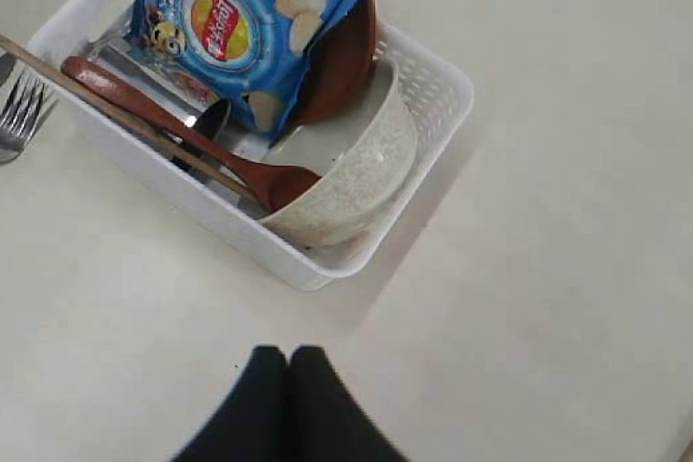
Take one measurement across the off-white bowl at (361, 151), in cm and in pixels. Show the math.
Physical span ≈ 9.7 cm
Opposite edges: (269, 228), (410, 114)
Apparent span = √((410 - 269)² + (228 - 114)²) = 181 px
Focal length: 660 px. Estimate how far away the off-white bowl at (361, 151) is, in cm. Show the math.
Depth = focal length × physical span / apparent span = 660 × 9.7 / 181 = 35.4 cm
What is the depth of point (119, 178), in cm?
43.6
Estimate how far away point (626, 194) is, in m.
0.46
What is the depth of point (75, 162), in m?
0.44
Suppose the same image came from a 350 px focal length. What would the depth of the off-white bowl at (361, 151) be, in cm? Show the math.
Depth = focal length × physical span / apparent span = 350 × 9.7 / 181 = 18.8 cm
